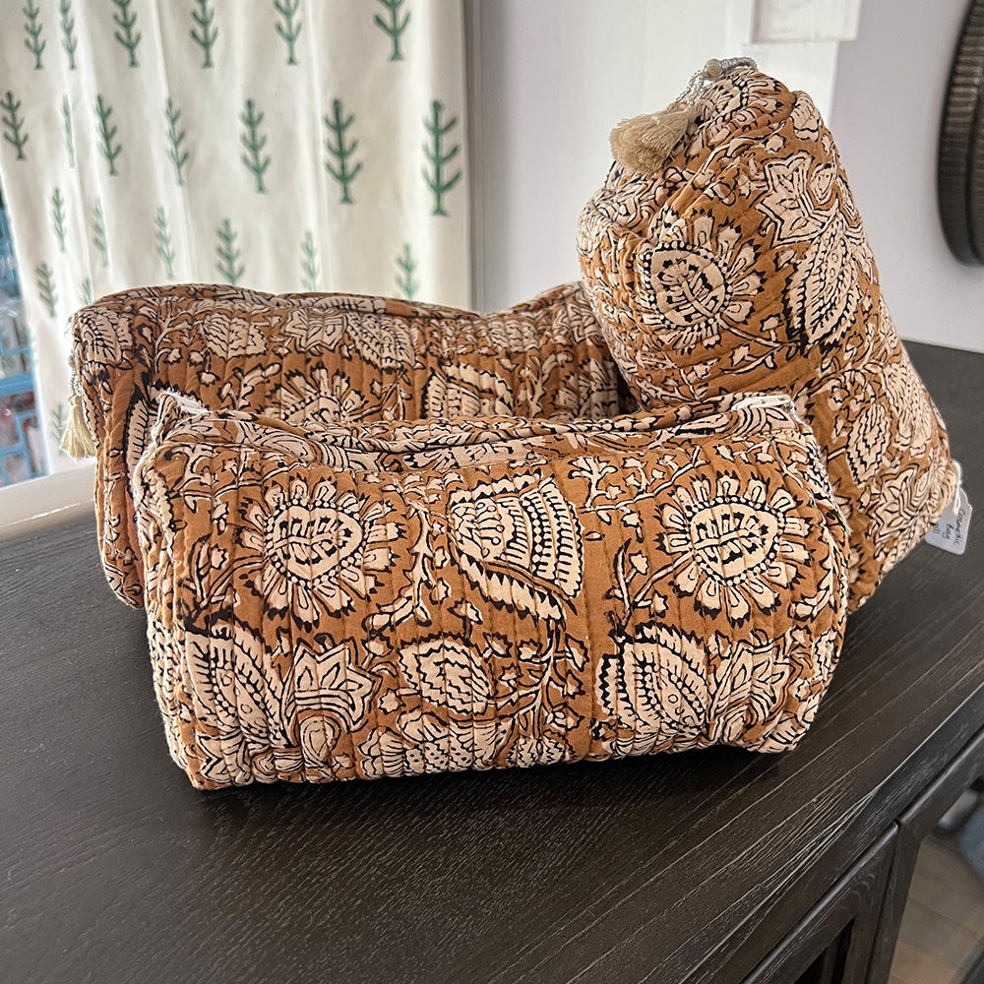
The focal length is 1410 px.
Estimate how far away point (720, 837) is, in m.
0.476
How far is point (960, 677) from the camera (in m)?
0.548
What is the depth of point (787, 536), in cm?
47.7
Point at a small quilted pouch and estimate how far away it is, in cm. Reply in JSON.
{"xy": [764, 295], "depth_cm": 51.7}
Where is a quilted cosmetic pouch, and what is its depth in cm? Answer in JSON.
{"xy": [483, 587], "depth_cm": 46.0}
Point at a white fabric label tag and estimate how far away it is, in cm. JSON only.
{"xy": [953, 523], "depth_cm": 62.4}
